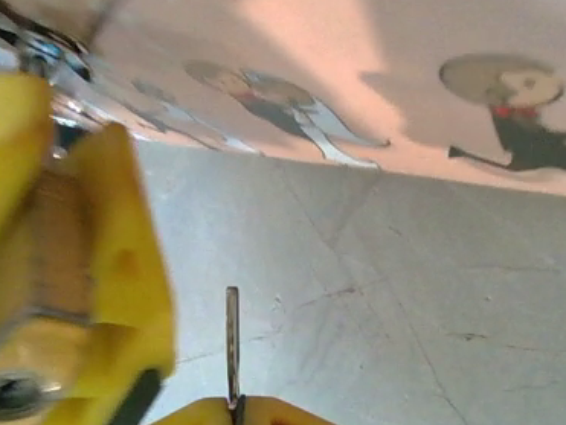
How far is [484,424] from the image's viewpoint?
0.14 meters

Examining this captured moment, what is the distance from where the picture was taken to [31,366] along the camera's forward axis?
65 millimetres

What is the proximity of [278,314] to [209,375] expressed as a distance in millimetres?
48

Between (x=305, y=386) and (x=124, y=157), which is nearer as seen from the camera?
(x=124, y=157)

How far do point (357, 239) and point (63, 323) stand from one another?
13.0cm

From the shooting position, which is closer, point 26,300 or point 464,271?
point 26,300

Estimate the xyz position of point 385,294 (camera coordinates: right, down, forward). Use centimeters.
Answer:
(2.9, 2.3, 17.3)

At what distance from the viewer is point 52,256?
6.6 cm

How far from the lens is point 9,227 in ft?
0.23

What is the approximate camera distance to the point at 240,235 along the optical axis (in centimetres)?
23.1

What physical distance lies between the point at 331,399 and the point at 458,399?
44 mm

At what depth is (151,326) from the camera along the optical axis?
0.285 feet

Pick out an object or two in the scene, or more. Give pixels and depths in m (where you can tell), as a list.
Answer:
- padlock [32, 294]: 0.061 m
- key [231, 343]

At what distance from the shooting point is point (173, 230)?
274 mm

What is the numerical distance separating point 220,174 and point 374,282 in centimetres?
9.5

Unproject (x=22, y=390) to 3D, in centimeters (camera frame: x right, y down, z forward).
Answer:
(-3.1, 2.1, 6.8)

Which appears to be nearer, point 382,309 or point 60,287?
point 60,287

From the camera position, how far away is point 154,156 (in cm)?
29.9
